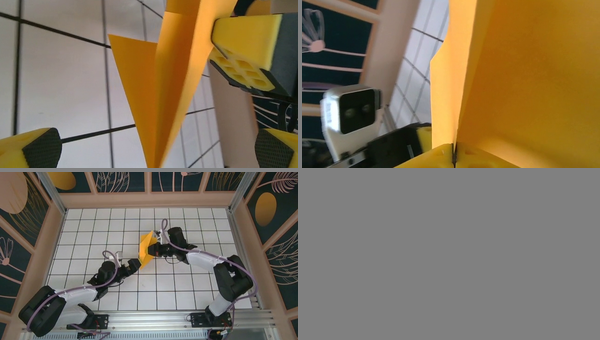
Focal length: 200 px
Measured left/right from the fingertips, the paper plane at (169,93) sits 0.2 in to the right.
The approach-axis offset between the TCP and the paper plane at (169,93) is 0.8 in.
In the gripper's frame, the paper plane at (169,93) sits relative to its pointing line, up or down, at 0.4 in up.
